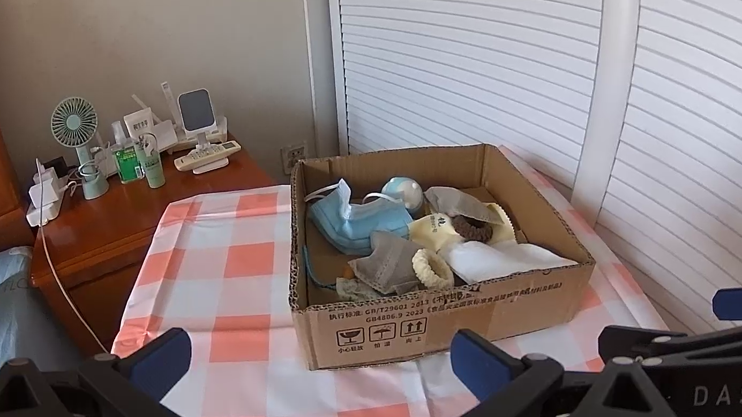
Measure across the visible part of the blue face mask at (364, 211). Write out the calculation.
Physical size ≈ 8.7 cm
Endpoints: (320, 233), (395, 197)
Size in the image = √((395 − 320)² + (233 − 197)²) = 83 px
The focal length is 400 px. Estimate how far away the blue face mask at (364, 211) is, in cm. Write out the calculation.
Depth = focal length × physical size / size in the image = 400 × 8.7 / 83 = 41.9 cm
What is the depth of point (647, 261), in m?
0.396
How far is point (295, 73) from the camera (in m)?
1.036
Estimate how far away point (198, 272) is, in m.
0.436
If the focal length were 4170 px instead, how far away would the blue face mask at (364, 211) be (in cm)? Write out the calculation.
Depth = focal length × physical size / size in the image = 4170 × 8.7 / 83 = 437.1 cm
